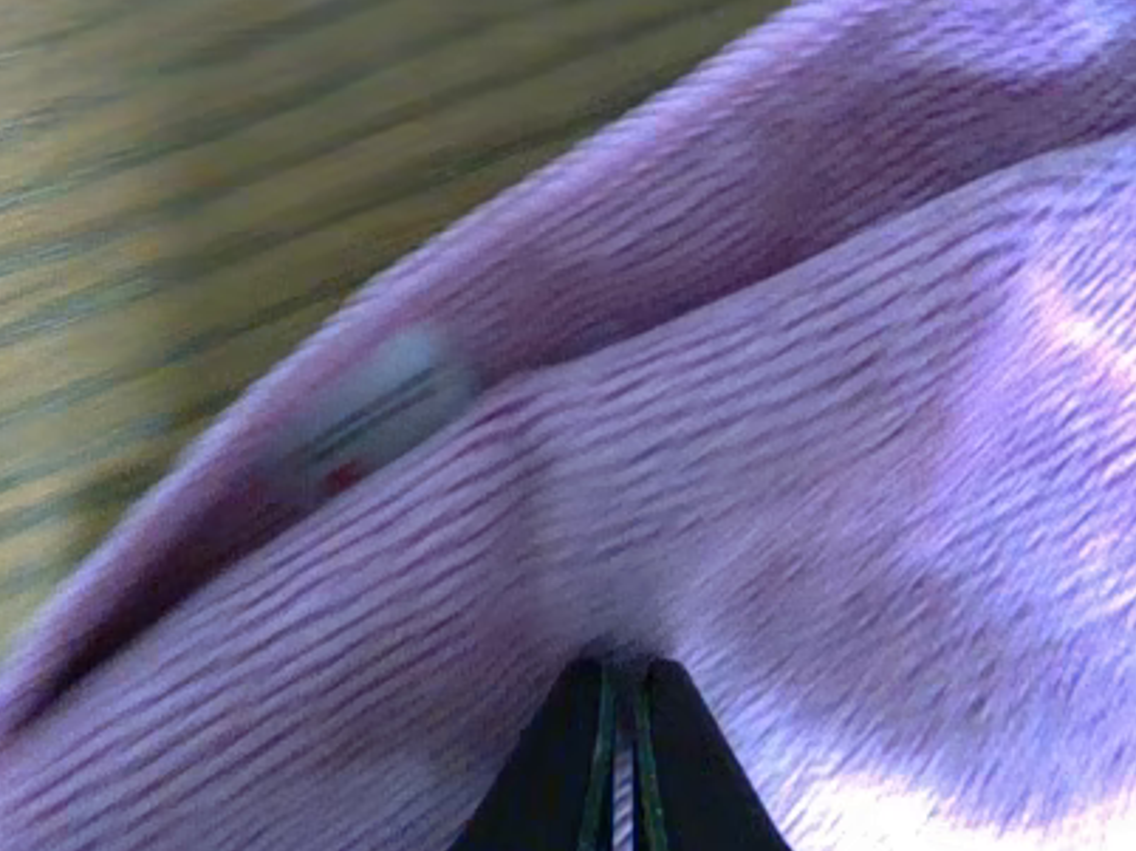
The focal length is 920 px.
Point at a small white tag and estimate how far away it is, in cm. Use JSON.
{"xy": [394, 402], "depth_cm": 8.5}
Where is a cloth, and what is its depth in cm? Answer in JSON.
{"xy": [979, 337], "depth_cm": 8.0}
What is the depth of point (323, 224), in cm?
9.4
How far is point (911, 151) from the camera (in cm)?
8.5
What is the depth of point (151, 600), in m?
0.084
